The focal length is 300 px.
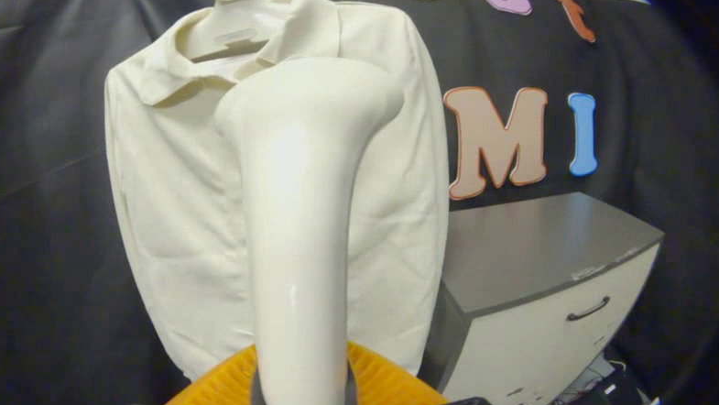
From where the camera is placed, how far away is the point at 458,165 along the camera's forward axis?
0.638 m

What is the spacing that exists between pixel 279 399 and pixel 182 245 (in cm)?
26.0

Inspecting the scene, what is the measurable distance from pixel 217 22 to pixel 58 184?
0.387m

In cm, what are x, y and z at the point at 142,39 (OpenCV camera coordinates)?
(-42.1, -40.9, 41.1)

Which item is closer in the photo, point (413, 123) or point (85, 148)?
point (413, 123)

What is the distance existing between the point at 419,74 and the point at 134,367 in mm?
674

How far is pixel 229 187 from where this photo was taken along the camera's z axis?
0.276 m

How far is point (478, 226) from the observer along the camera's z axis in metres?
0.494

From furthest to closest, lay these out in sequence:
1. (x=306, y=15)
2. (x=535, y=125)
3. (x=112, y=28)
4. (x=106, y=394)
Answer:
(x=535, y=125)
(x=112, y=28)
(x=106, y=394)
(x=306, y=15)

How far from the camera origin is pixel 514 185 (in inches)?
27.14

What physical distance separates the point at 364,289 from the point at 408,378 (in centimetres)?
17.1

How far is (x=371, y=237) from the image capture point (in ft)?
0.822

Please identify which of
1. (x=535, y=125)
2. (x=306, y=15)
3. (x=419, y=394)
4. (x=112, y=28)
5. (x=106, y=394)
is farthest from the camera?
(x=535, y=125)

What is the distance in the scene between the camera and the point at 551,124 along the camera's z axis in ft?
2.116

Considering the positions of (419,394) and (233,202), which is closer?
(419,394)

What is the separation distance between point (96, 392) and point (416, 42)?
768mm

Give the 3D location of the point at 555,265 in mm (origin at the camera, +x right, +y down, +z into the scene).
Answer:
(279, 91, 346)

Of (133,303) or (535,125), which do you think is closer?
(133,303)

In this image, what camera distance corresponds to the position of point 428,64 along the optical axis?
241mm

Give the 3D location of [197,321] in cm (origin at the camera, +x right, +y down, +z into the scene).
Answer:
(-19.6, 16.8, 30.4)

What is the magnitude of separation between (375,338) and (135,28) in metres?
0.771

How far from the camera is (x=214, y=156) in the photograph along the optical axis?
0.263 metres

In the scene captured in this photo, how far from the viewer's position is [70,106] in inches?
12.28
